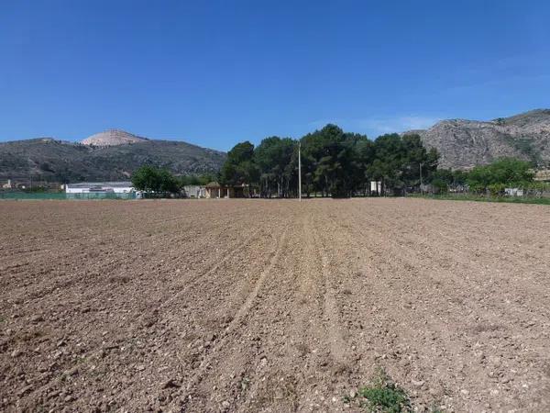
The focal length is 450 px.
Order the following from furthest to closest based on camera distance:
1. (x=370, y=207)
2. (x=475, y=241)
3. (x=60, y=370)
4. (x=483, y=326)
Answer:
(x=370, y=207) → (x=475, y=241) → (x=483, y=326) → (x=60, y=370)

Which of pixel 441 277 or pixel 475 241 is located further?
pixel 475 241

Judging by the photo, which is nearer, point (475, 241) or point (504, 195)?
point (475, 241)

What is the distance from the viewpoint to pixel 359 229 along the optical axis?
18.8 meters

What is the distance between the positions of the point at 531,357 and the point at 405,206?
40502mm

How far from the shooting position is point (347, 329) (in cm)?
573

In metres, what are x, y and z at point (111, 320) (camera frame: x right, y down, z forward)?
(-2.24, 1.56, 6.12)

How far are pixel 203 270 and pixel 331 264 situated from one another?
115 inches

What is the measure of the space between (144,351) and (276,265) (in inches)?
216

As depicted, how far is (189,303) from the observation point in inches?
277

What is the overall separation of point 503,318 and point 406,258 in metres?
5.11

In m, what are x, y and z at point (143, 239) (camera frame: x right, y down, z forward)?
(-4.55, 1.16, 15.48)

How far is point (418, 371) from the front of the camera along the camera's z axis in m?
4.53

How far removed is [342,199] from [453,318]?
73945 mm

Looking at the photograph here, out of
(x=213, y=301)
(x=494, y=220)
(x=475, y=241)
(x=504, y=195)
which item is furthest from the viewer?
(x=504, y=195)

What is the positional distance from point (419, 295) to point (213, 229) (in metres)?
13.2

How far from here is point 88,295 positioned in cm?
746

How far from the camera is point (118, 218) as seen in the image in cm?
2752

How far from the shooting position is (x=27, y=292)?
7578 mm

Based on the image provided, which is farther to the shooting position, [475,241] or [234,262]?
[475,241]

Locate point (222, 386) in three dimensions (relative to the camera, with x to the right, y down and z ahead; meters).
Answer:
(-0.50, 1.72, 4.27)

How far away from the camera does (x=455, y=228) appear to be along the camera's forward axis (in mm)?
18562

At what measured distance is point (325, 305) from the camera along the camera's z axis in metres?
6.88
